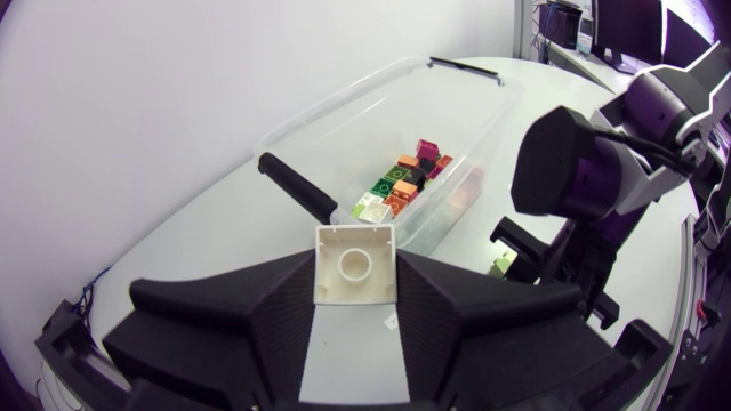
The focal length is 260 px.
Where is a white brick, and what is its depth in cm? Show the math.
Pixel: (355, 265)
Opposite edges: (355, 225), (355, 304)
Size in the image = 304 − 225 = 79 px
Actual size ≈ 3.2 cm
Depth = focal length × actual size / size in the image = 260 × 3.2 / 79 = 10.5 cm
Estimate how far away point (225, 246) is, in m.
0.396
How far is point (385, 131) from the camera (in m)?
0.376
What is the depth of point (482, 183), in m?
0.350
